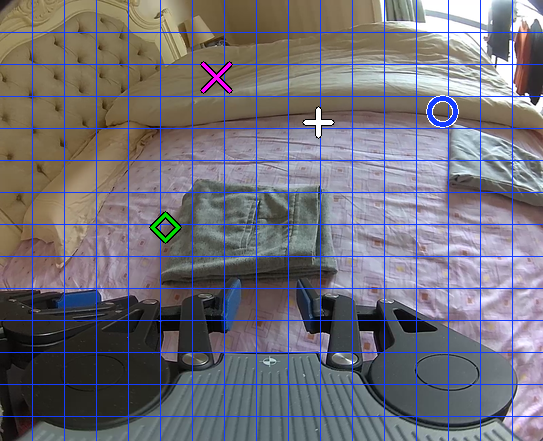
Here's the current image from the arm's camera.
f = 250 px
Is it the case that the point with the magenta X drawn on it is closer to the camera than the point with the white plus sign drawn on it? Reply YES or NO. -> NO
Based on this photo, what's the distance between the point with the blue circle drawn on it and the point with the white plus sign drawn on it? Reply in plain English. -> The straight-line distance between the point with the blue circle drawn on it and the point with the white plus sign drawn on it is 15.5 inches.
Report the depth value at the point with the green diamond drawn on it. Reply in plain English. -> From the viewpoint of this photo, the point with the green diamond drawn on it is 21.9 inches away.
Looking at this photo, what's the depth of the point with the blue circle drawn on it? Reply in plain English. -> The point with the blue circle drawn on it has a depth from the camera of 22.4 inches.
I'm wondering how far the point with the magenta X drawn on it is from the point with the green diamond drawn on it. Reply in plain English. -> Measured point to point, the point with the green diamond drawn on it and the point with the magenta X drawn on it are 32.4 inches apart.
